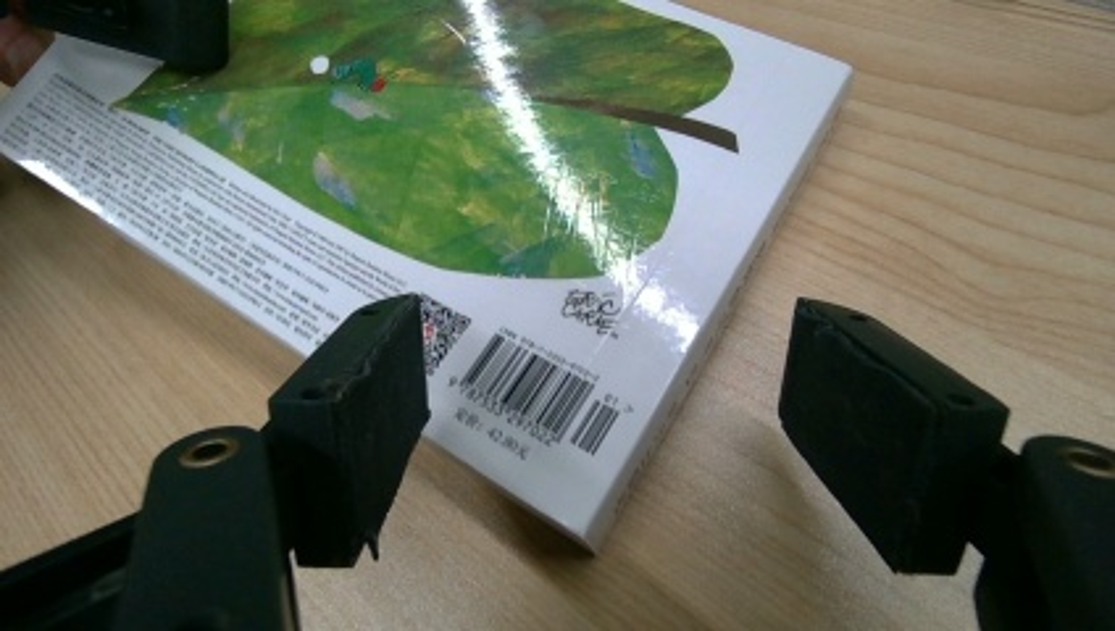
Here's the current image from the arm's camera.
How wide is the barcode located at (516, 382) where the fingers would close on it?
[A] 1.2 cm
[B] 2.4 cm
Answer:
A
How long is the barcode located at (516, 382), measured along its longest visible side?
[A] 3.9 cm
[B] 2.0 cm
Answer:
B
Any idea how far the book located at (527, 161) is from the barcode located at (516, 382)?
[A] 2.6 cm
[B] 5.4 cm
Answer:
B
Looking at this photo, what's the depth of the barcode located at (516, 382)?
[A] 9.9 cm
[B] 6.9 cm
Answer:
A
